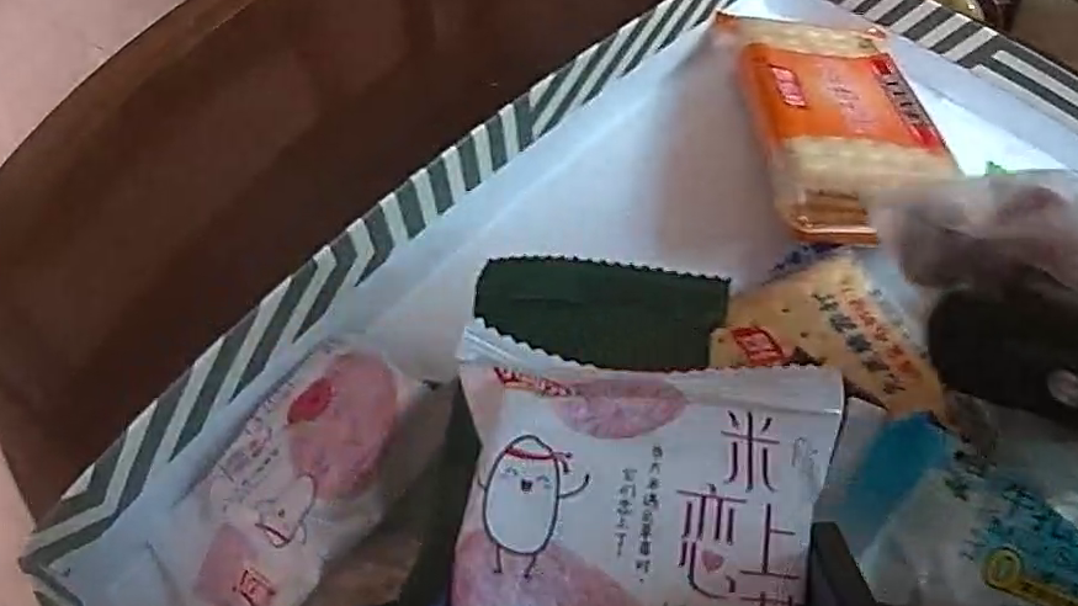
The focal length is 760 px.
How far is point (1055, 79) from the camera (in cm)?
23.5
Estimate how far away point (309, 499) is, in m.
0.136
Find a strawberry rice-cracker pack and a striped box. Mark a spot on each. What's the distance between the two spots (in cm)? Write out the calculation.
Strawberry rice-cracker pack: pixel (642, 558), depth ≈ 10.1 cm
Striped box: pixel (346, 275), depth ≈ 18.0 cm
Difference across the image ≈ 8.7 cm
Depth difference = 18.0 - 10.1 = 7.9 cm
Total distance = sqrt(difference across the image^2 + depth difference^2) = sqrt(8.7^2 + 7.9^2) = 11.8 cm
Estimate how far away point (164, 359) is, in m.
0.199
